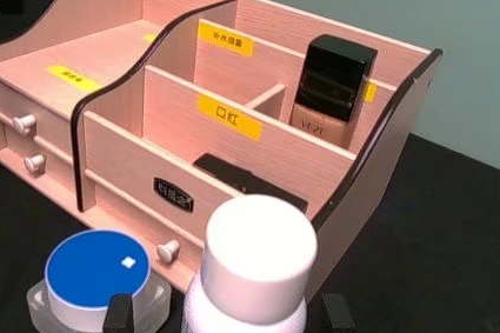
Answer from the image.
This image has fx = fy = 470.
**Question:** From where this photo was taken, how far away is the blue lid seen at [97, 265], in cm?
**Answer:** around 24.1 centimetres

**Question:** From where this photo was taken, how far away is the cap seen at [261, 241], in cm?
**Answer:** around 14.2 centimetres

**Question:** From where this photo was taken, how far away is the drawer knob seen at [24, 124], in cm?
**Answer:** around 33.1 centimetres

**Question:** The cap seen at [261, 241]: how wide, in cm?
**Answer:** around 3.2 centimetres

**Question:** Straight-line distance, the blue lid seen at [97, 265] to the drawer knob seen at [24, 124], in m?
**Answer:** around 0.141 metres

